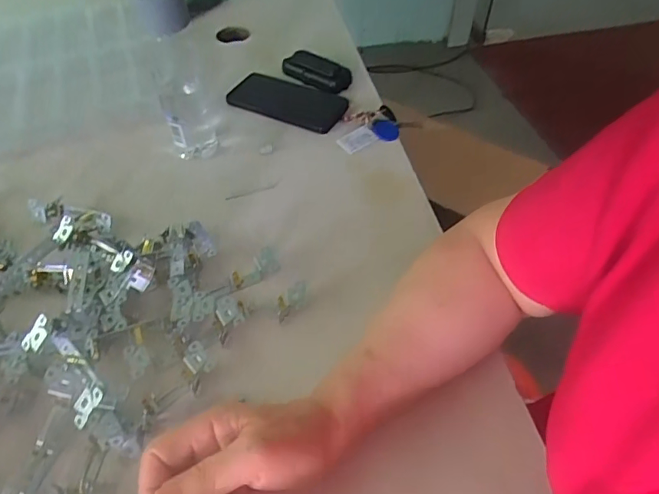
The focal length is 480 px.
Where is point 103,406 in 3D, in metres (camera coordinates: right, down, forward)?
(-0.184, 0.130, 0.382)

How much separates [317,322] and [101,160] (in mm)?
349

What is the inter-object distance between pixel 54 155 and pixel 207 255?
27.5cm

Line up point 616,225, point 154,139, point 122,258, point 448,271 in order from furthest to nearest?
1. point 154,139
2. point 122,258
3. point 448,271
4. point 616,225

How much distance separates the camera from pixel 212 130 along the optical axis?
625 mm

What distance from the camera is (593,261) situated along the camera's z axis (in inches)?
11.71

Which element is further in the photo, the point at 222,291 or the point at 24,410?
the point at 222,291

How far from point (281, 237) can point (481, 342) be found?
0.805 feet

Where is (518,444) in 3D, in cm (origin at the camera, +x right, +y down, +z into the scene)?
(15.0, 15.7, 39.2)

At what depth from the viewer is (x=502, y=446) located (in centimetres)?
39.1

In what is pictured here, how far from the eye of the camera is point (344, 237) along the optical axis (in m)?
0.56

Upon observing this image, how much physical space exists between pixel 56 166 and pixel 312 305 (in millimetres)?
386

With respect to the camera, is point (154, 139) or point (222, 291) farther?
point (154, 139)

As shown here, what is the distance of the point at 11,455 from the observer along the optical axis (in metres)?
0.38

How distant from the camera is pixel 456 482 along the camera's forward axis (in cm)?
37.8

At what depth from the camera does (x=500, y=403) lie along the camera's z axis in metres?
0.40

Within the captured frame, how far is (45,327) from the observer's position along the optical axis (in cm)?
40.0

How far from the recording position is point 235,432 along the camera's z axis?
0.31 metres

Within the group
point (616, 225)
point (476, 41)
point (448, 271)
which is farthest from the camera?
point (476, 41)

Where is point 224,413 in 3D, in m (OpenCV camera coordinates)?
(-0.071, 0.112, 0.319)

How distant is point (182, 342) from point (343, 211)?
0.24 metres

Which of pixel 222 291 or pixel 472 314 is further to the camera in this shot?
pixel 222 291

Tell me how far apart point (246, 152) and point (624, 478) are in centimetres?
51.0
